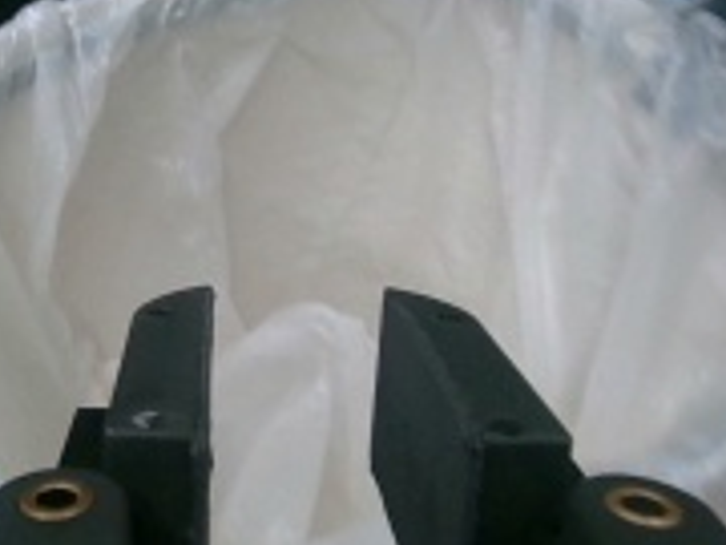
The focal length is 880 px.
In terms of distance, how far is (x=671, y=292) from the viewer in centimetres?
24.4

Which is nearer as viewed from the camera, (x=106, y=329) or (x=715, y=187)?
(x=715, y=187)

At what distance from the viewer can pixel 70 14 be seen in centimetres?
22.9

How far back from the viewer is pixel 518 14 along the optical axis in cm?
26.9

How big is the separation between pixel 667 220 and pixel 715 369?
0.039m

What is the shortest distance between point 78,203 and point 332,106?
95 mm

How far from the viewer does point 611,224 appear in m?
0.261

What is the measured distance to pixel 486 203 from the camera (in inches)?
12.43

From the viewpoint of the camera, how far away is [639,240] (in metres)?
0.240

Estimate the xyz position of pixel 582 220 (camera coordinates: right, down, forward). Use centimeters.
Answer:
(6.2, -1.5, 27.2)

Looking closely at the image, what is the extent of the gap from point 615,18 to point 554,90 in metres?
0.028

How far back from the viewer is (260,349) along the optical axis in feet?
1.166

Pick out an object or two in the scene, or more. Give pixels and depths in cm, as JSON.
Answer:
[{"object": "thin white bag", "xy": [481, 175], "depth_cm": 31.0}]

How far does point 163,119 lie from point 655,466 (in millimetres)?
172

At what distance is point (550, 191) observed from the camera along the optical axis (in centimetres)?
28.2

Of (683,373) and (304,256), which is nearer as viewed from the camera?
(683,373)

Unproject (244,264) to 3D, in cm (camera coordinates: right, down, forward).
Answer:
(-4.7, -0.3, 33.6)
